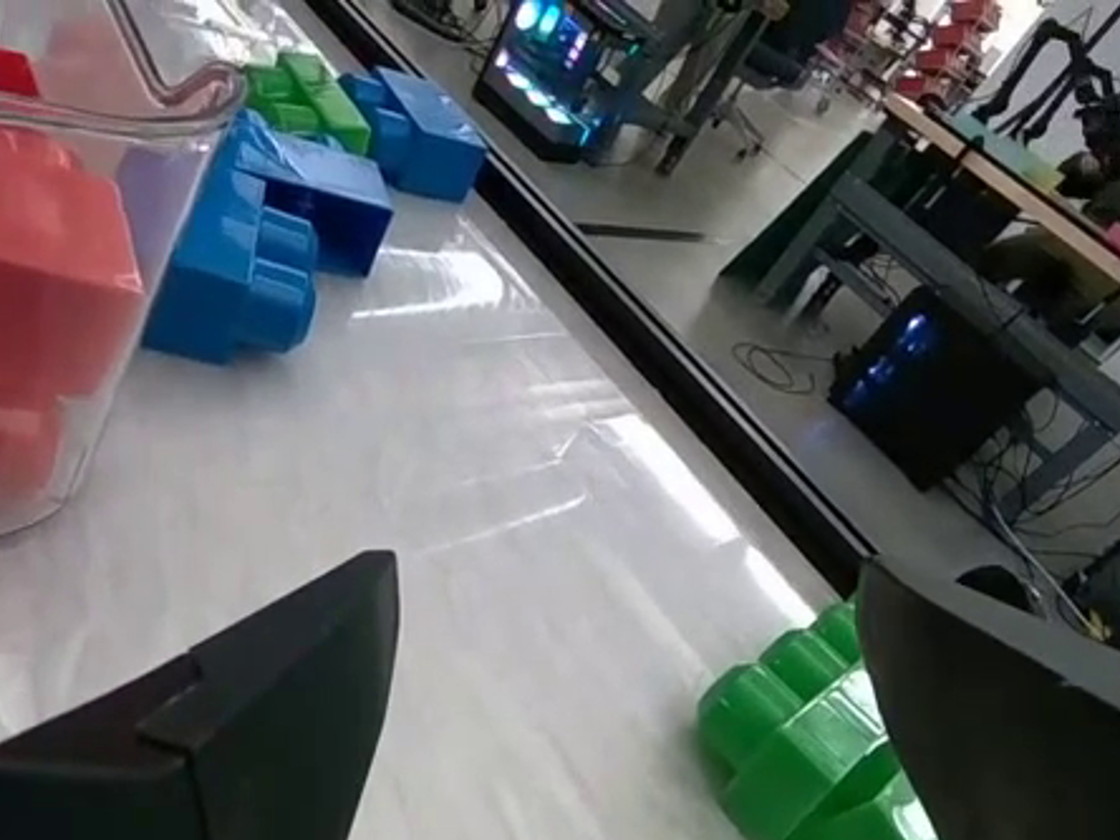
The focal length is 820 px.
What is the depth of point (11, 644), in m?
0.17
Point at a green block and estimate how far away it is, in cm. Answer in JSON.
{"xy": [745, 707], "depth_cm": 22.2}
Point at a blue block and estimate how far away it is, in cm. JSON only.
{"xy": [432, 152], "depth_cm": 38.7}
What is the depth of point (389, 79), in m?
0.40
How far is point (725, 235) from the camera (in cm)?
355.7
